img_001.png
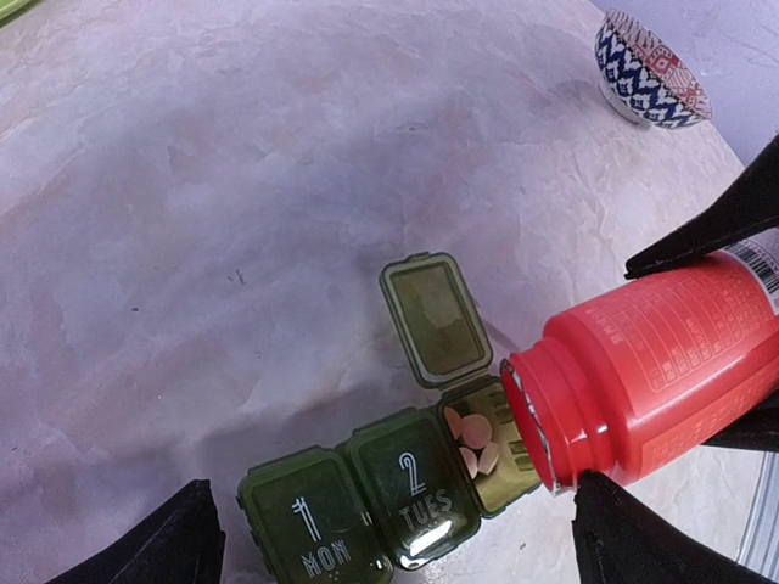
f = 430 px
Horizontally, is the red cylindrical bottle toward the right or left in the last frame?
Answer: Right
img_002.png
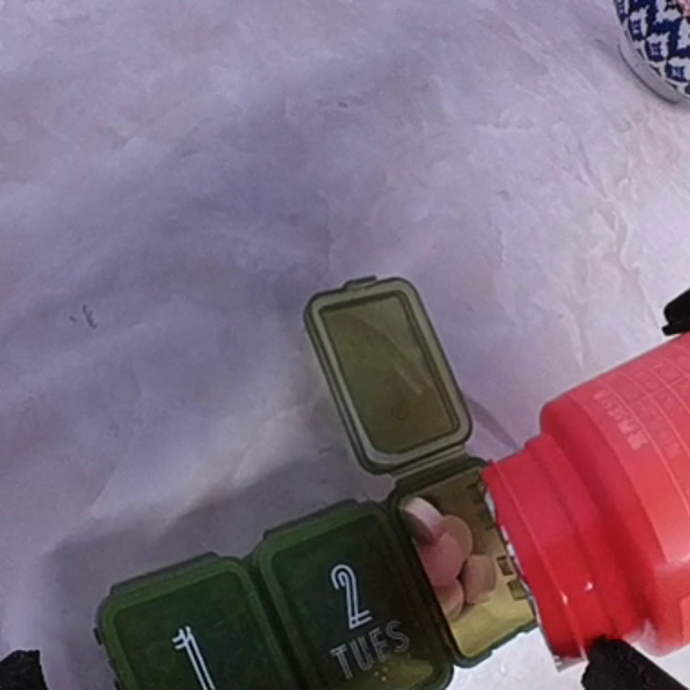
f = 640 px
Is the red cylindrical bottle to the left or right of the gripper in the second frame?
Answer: Right
